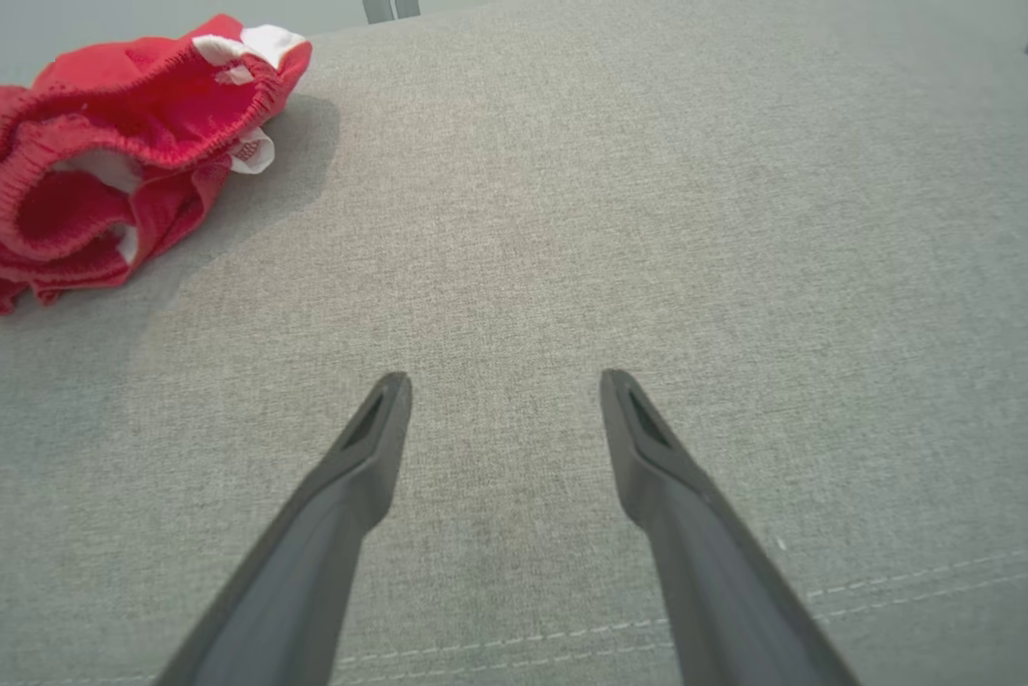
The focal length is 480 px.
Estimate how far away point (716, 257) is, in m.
0.19
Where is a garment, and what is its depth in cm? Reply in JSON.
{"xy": [81, 146], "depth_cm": 16.9}
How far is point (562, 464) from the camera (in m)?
0.16
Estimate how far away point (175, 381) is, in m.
0.19
